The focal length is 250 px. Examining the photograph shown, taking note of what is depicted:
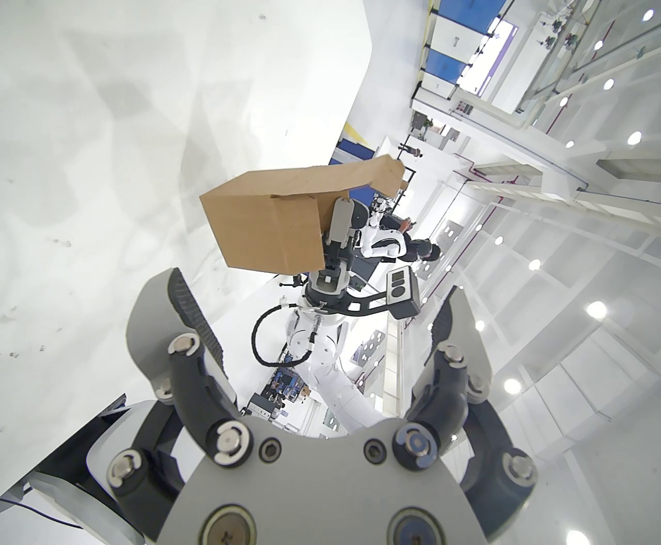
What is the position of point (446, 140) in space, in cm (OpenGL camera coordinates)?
(296.2, 328.7, -571.6)

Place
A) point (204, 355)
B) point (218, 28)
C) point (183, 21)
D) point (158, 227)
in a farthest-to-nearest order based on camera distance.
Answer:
point (158, 227)
point (218, 28)
point (183, 21)
point (204, 355)

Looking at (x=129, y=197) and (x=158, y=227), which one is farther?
(x=158, y=227)

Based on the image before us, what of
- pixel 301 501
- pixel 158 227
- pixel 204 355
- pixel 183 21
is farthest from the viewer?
pixel 158 227

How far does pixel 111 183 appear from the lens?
17.4 centimetres

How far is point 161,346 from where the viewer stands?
0.078 meters

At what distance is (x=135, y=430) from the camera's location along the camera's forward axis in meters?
0.399

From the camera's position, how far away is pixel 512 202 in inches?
231.04

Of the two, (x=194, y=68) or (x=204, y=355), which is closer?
(x=204, y=355)

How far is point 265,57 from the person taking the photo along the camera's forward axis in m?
0.252

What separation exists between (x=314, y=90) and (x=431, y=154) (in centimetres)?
662.5

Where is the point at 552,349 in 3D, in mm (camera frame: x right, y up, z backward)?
(4045, -1237, -4089)

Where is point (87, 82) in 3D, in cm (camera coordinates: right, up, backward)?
(-13.6, 11.4, -12.8)

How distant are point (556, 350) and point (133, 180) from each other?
230.77 inches

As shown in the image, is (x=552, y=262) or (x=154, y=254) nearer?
(x=154, y=254)

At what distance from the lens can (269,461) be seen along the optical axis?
2.25 inches

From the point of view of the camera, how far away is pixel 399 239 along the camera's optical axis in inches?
98.53

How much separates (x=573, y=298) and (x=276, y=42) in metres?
5.730

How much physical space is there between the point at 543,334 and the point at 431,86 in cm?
523.0

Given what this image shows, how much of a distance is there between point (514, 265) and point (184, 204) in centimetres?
651.3

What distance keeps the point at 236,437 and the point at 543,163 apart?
612.0 cm

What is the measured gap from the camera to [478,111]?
429.6 cm

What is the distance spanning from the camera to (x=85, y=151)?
14.7 centimetres
